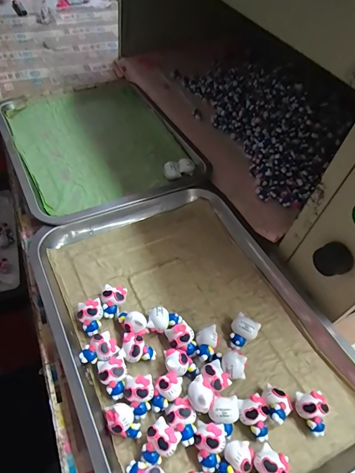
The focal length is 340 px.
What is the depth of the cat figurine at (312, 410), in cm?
29.9
